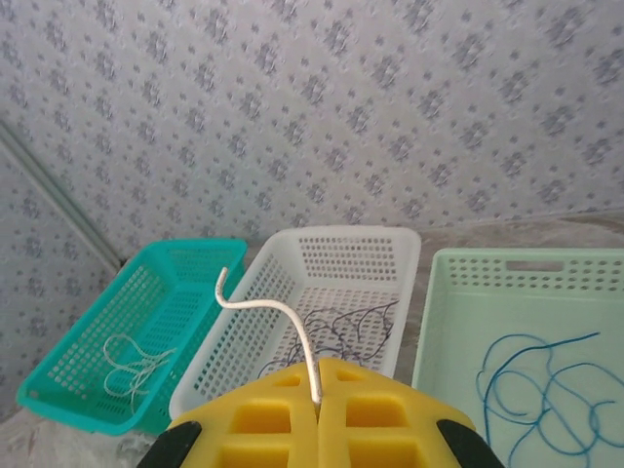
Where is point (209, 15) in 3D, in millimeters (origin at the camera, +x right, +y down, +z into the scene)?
(-156, -328, 564)

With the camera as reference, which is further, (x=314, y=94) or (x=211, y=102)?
(x=211, y=102)

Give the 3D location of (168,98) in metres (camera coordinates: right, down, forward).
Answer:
(-0.258, -0.241, 0.672)

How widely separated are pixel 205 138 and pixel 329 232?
0.988 ft

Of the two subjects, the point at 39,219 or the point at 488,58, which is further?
the point at 39,219

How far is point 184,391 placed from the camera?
473 millimetres

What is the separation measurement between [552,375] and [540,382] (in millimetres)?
16

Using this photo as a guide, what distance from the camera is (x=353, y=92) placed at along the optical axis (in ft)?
1.96

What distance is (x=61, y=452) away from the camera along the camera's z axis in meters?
0.59

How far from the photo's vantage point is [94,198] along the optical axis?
34.79 inches

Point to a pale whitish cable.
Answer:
(278,308)

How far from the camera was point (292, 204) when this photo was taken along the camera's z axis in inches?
30.39

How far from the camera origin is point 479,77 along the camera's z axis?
1.786ft

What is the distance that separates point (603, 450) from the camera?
14.97 inches

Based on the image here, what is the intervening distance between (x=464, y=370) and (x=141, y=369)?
0.52 metres

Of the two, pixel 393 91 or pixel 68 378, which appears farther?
pixel 68 378

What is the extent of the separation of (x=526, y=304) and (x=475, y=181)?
9.03 inches

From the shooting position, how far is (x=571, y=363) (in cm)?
45.0
